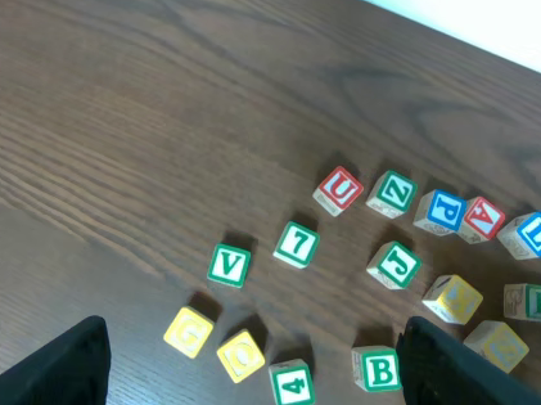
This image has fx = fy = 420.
fingertip-to-yellow cube at (192, 327) distance (mm) = 255
the green-edged cube at (297, 244) approach-axis distance ahead of gripper (mm) = 229
lateral correction for the green-edged cube at (297, 244) = right
